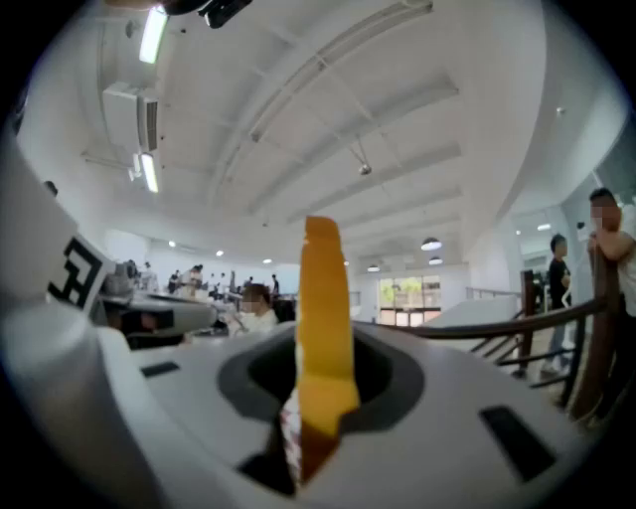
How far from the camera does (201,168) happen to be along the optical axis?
244.0 cm

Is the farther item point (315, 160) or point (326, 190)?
point (326, 190)

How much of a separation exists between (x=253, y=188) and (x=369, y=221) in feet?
11.31

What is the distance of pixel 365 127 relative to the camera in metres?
1.86

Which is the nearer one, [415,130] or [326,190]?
[415,130]

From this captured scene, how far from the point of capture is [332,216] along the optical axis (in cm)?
477.4

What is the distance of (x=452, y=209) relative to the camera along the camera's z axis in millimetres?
3366

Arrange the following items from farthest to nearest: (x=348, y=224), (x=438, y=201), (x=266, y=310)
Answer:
(x=348, y=224) > (x=438, y=201) > (x=266, y=310)

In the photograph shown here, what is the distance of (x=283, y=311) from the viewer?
3.874ft

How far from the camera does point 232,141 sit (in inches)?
72.56

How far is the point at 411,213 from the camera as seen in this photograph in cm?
390.3

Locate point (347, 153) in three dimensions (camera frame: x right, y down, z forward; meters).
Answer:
(0.486, -1.822, 2.485)

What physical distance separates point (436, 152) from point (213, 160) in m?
4.34

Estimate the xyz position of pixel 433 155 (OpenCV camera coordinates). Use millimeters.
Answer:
(2182, -1857, 2203)

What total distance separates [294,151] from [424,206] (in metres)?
3.49

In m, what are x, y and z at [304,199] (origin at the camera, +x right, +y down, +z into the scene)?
(-0.464, -1.452, 4.040)

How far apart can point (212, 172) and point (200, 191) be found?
3.183 ft

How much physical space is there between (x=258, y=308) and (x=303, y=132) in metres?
2.57

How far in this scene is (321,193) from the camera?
378.9 cm

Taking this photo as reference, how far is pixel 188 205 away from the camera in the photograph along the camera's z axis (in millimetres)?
3411

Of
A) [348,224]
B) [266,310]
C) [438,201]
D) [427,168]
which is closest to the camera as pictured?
[266,310]

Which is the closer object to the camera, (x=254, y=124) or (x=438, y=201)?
(x=254, y=124)

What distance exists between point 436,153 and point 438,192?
50.54 inches
